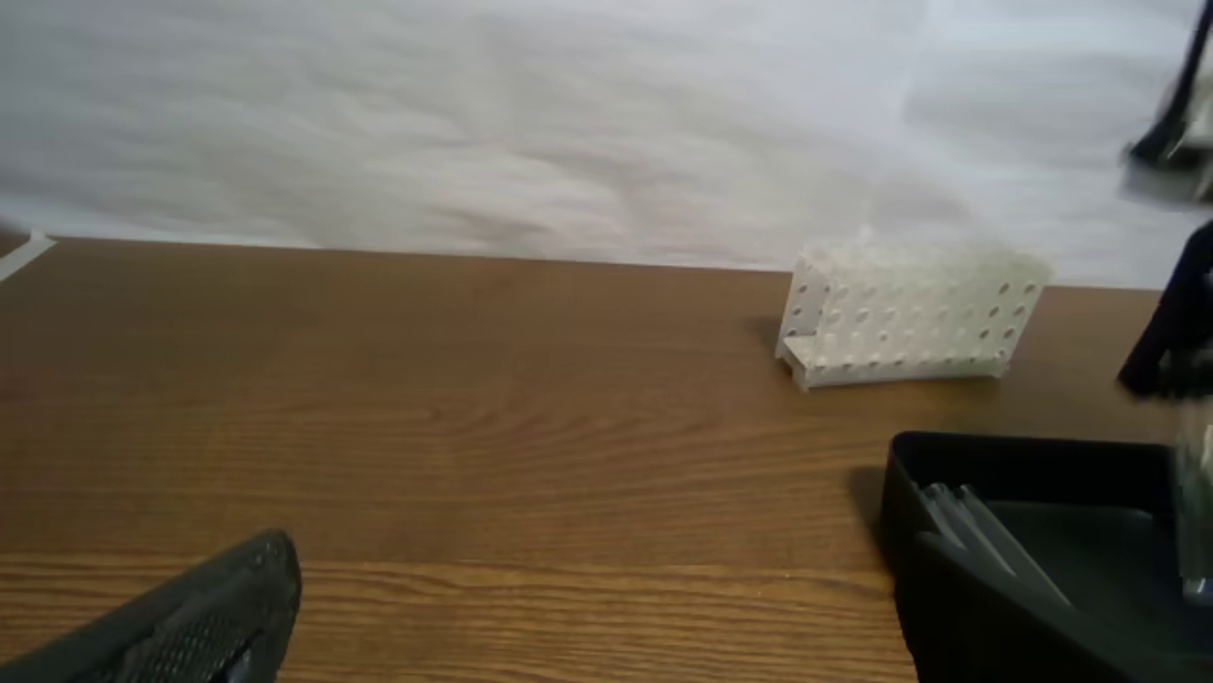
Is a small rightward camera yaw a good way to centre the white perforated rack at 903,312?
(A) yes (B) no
(A)
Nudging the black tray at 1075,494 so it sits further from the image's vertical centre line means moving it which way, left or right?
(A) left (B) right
(B)
